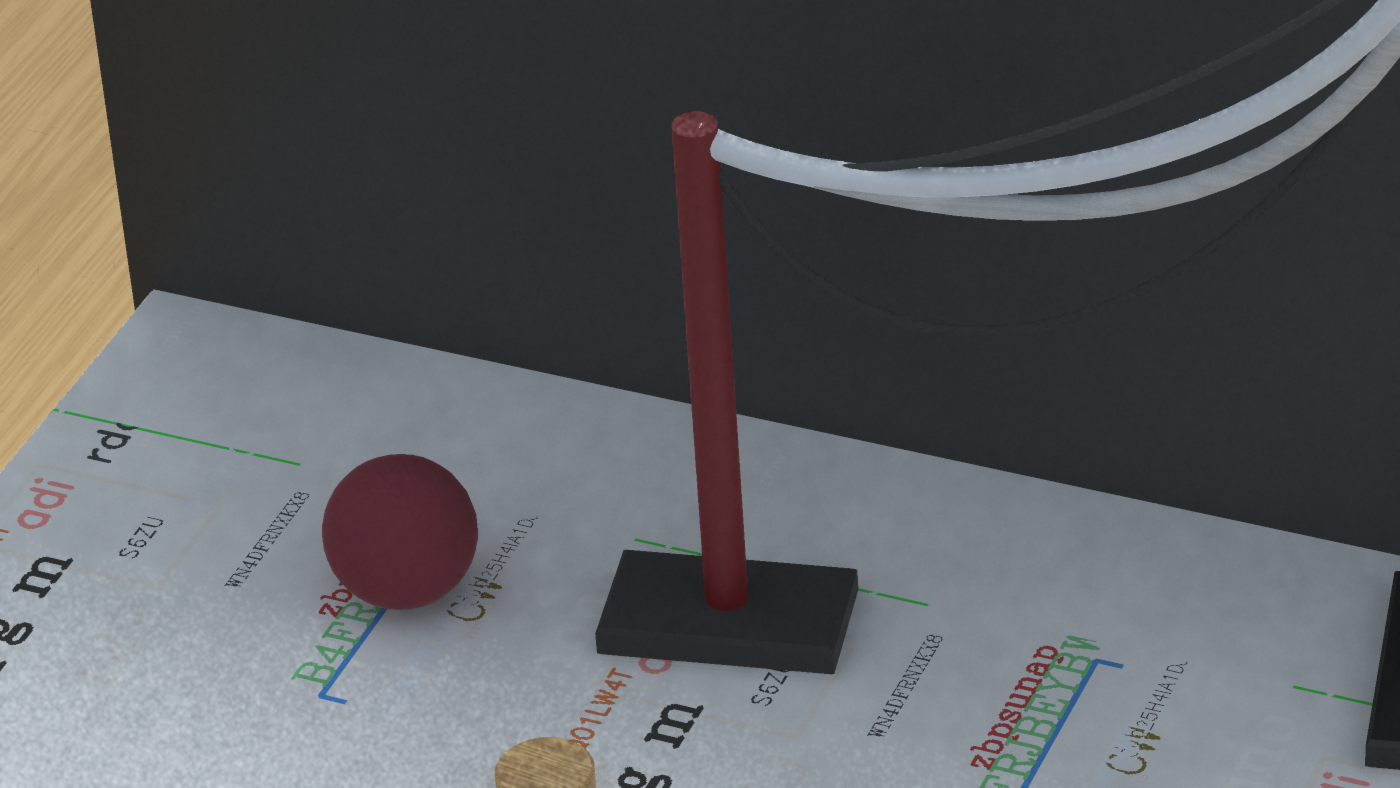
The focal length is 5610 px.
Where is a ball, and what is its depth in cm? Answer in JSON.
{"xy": [399, 531], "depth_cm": 236.5}
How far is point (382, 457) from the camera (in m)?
2.391
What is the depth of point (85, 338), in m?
4.055
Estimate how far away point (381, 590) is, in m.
2.376
